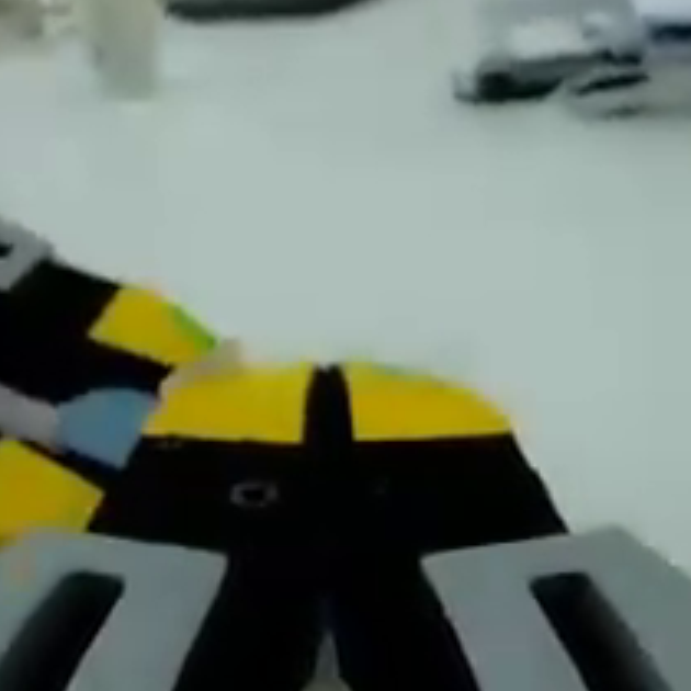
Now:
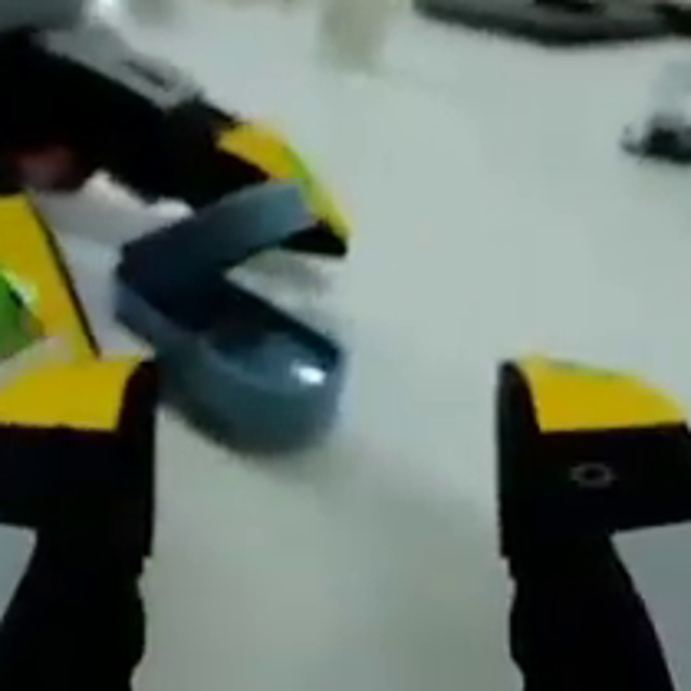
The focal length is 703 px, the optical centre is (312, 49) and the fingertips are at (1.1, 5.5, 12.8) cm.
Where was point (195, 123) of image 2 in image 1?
[56, 302]
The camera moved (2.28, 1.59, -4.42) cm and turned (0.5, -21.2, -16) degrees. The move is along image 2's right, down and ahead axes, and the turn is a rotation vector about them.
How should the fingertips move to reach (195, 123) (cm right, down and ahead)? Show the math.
In image 1: (56, 302)
Lens distortion: too large to triangulate
Depth ≈ 20.6 cm
Right of the camera = (x - centre x) × depth / focal length = (195 - 312) × 20.6 / 703 = -3.4 cm
Down from the camera = (y - centre y) × depth / focal length = (123 - 49) × 20.6 / 703 = 2.2 cm
Offset = (right, down, depth) - fingertips = (-3.4, 2.2, 20.6) - (1.1, 5.5, 12.8) = (-4.5, -3.3, 7.8) cm
Between the fingers? no
